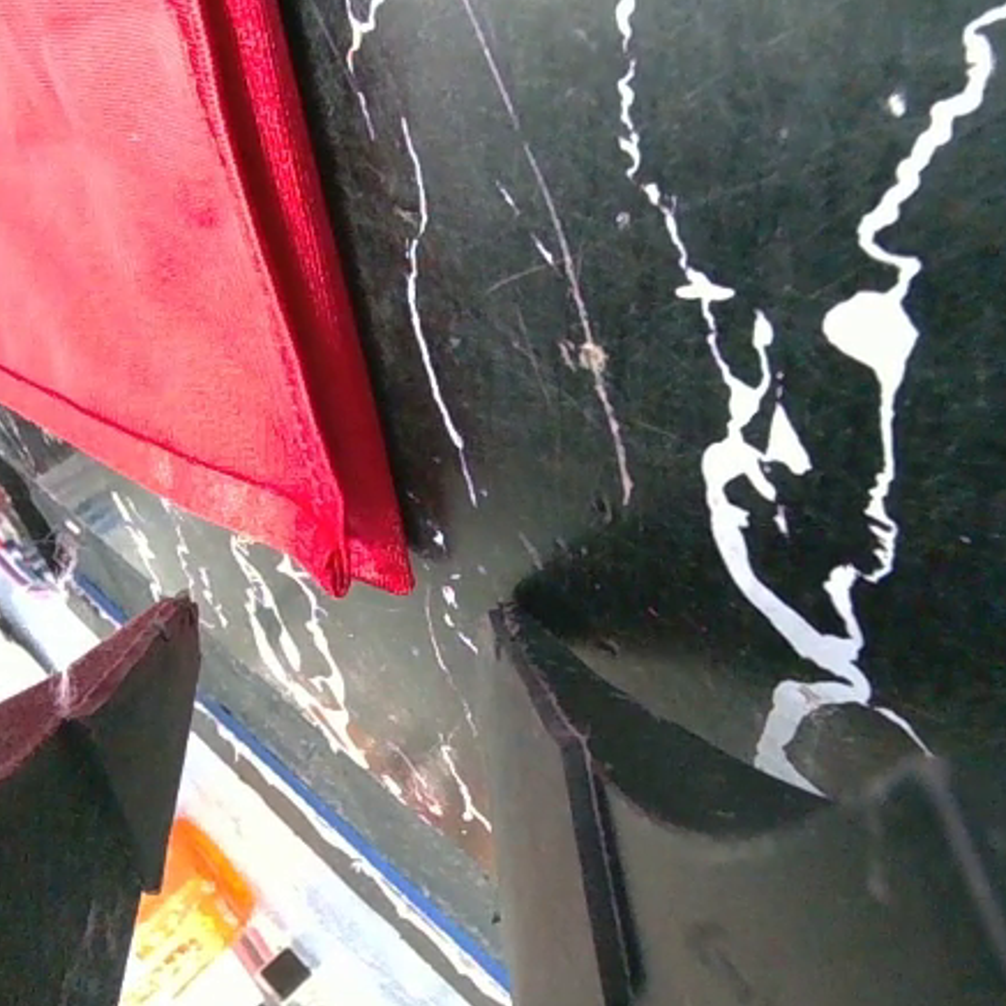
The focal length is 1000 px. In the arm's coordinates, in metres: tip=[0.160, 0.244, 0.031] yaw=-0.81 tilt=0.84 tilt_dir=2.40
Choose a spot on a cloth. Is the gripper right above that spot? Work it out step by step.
Cloth: pixel (38, 95)
Going straight down, the gripper lands at: (401, 566)
Error right in the image ~ -0.085 m
Error up in the image ~ 0.042 m
Image right, in the arm's axes = (cos(yaw), sin(yaw)) = (cos(-0.81), sin(-0.81)) = (0.689, -0.724)
Image up, in the arm's axes = (-sin(yaw), cos(yaw)) = (0.724, 0.689)
Move = error right * image right + error up * image up = -0.085 * (0.689, -0.724) + 0.042 * (0.724, 0.689) = (-0.028, 0.090) m
Target = tip + move = (0.160, 0.244) + (-0.028, 0.090) = (0.132, 0.334) m
Distance to move = sqrt((-0.028)**2 + 0.090**2) = 0.094 m
Lined up (within 0.02 m)? 0.094 >= 0.02, so no
